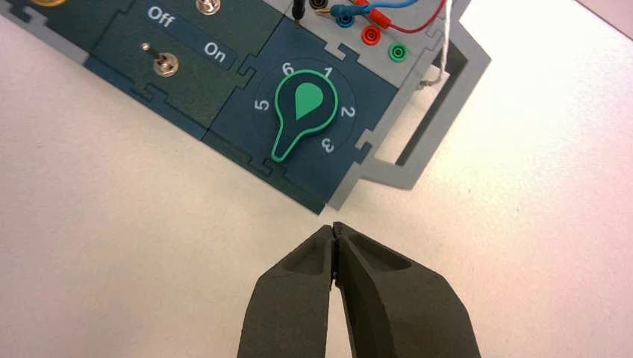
### Could you estimate how far the point at (290,133) is from the camera (cm)? Round it.
22

### Range to the green knob at pixel (298,110) (cm)? Round it.
22

### Quick check: how far is the point at (558,329) from the green knob at pixel (298,110) (cm)? Round it.
34

### How far does the point at (558,329) lie from the point of view of this shot (cm)? Round it.
32

### Camera-to-point at (627,215) range (cm)? Round it.
33

### Estimate the true distance between the point at (19,133) and the point at (627,215). (Unit: cm) Round it.
62

